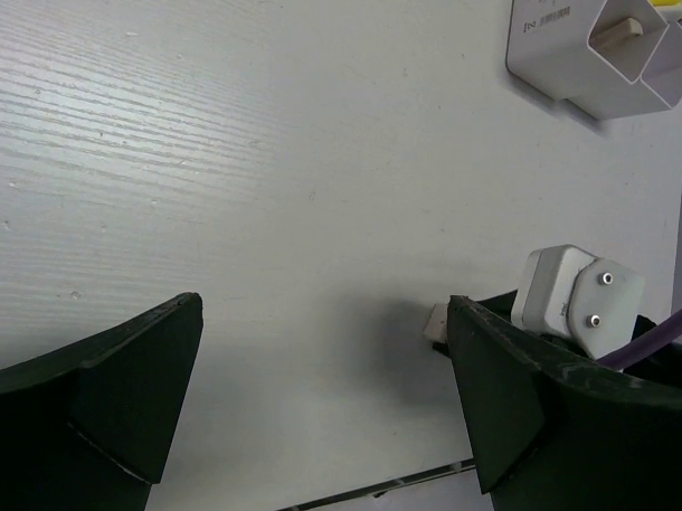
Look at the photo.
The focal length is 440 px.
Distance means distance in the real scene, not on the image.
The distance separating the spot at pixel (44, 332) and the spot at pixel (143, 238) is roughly 62 millimeters.
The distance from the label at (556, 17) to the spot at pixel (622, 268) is 265 millimeters.
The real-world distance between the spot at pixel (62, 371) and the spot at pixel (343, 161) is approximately 235 millimeters.
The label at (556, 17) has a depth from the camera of 354 millimeters.
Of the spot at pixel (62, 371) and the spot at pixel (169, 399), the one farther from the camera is the spot at pixel (169, 399).
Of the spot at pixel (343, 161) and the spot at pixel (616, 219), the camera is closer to the spot at pixel (343, 161).
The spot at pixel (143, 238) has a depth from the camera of 223 millimeters.
